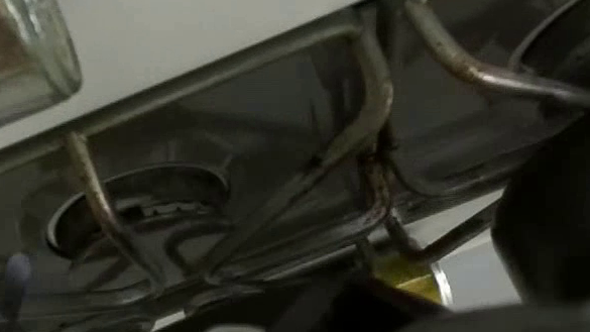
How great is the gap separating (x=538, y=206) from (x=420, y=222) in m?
0.14

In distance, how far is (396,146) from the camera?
0.34 meters

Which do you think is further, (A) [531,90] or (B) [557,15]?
(B) [557,15]

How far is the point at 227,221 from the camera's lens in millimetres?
340

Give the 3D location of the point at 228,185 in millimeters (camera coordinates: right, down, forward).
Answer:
(-29, 8, 317)

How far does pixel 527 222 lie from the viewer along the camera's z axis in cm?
31.6

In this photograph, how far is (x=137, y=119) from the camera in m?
0.25

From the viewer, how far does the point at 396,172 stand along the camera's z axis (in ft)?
1.17

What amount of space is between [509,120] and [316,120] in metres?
0.10

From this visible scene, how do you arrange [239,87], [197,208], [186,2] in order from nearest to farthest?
[186,2] → [239,87] → [197,208]

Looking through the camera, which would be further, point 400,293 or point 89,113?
point 89,113

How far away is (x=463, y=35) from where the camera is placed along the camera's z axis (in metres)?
0.29

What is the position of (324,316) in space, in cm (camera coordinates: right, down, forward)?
(0.5, 2.8, 13.9)

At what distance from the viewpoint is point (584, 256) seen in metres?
0.29

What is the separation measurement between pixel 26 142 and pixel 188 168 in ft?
0.23

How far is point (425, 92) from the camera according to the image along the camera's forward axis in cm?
30.6

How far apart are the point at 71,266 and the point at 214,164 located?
0.09 m

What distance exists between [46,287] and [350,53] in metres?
0.18

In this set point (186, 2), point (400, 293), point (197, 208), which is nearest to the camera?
point (400, 293)

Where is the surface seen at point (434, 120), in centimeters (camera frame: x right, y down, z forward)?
(5.8, -1.9, 32.9)

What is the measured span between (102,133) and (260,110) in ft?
0.20

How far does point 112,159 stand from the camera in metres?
0.27

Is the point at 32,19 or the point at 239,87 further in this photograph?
the point at 239,87
